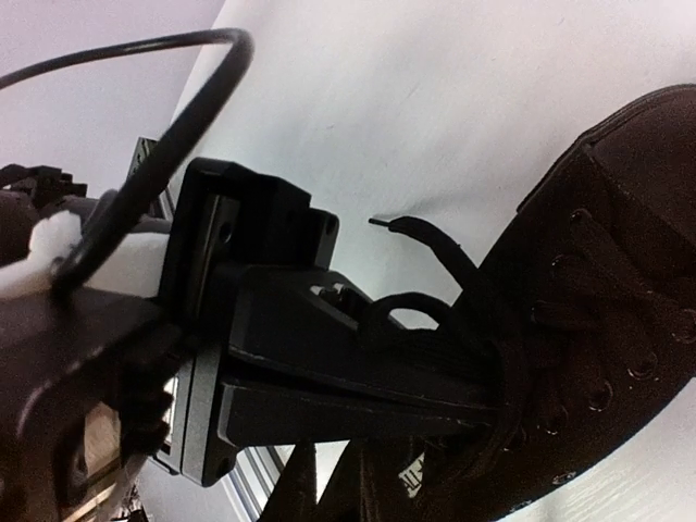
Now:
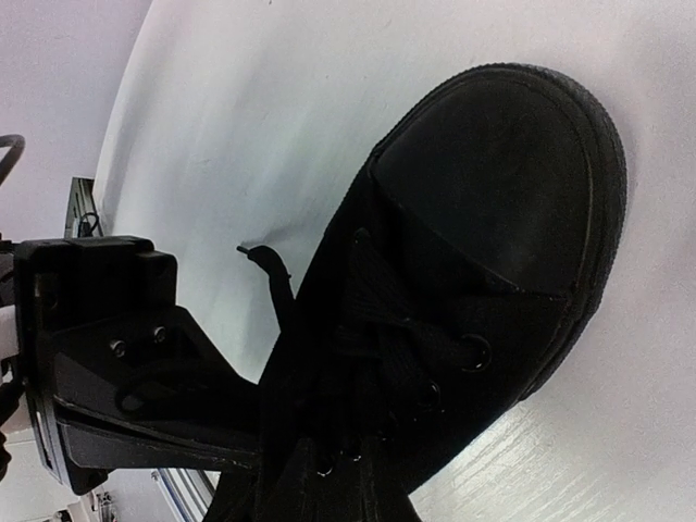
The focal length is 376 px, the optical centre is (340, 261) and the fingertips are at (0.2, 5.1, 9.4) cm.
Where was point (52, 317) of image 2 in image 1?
[221, 252]
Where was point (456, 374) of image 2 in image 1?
[671, 345]
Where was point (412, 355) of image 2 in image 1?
[643, 324]
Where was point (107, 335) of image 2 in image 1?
[303, 280]
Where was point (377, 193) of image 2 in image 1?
[601, 177]
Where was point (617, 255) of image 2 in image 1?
out of view
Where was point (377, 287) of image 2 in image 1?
[612, 260]
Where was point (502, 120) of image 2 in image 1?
out of view
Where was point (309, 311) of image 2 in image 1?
[498, 282]
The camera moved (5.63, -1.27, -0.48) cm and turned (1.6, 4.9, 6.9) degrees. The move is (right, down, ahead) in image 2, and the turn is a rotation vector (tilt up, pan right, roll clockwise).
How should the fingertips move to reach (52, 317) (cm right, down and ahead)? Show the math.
Same point in image 1: (221, 252)
Lens distortion: too large to triangulate
Depth by eye ~ 10.4 cm
Right of the camera ~ -10.1 cm
Down from the camera ~ 1.9 cm
Offset = (right, down, depth) - fingertips = (-10.1, 1.9, 10.4) - (0.2, 5.1, 9.4) = (-10.3, -3.2, 1.0) cm
Between the fingers? no
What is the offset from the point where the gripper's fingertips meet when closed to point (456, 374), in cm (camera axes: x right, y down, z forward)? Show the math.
Same point in image 1: (671, 345)
Lens distortion: too large to triangulate
Depth by eye ~ 8.3 cm
Right of the camera ~ 2.7 cm
Down from the camera ~ 2.7 cm
Offset = (right, down, depth) - fingertips = (2.7, 2.7, 8.3) - (0.2, 5.1, 9.4) = (2.5, -2.4, -1.1) cm
Between the fingers? no
